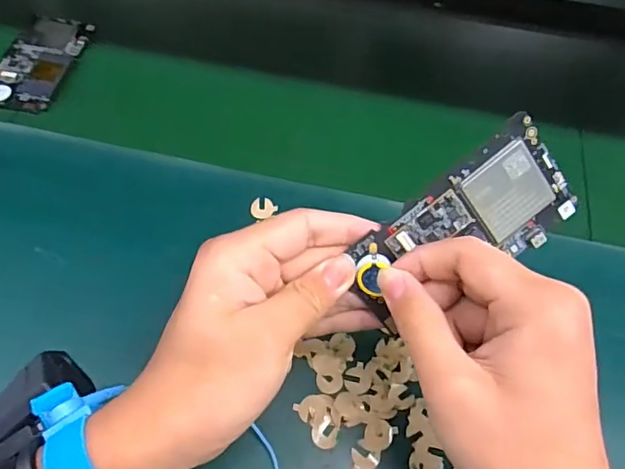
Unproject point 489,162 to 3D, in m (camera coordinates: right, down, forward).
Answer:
(0.092, -0.037, 0.262)

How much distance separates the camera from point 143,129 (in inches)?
22.84

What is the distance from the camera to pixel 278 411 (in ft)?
1.05

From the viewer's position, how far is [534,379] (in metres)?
0.20

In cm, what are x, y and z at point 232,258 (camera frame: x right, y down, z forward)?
(-3.7, 1.1, 23.5)

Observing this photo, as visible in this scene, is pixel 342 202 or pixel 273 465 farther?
pixel 342 202

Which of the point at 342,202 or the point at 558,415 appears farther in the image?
the point at 342,202

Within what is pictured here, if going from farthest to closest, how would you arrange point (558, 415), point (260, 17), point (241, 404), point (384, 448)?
point (260, 17), point (384, 448), point (241, 404), point (558, 415)

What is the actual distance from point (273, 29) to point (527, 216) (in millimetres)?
803

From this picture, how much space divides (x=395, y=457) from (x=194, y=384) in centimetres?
15.5

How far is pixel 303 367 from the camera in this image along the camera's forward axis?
0.34 metres

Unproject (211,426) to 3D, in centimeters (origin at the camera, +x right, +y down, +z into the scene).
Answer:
(-4.3, 8.3, 22.1)

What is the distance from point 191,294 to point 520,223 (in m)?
0.17

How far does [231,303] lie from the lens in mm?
232

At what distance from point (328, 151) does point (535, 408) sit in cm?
57.2

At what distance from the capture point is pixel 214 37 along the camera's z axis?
934 mm

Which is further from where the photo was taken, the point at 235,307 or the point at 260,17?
the point at 260,17

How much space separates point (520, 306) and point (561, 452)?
58 mm

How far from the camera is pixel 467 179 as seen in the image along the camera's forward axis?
0.26m

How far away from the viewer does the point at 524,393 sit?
0.20 m

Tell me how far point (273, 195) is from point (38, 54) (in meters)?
0.29

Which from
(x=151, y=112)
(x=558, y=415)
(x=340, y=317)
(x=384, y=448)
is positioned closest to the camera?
(x=558, y=415)

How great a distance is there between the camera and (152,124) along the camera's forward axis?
0.59 metres
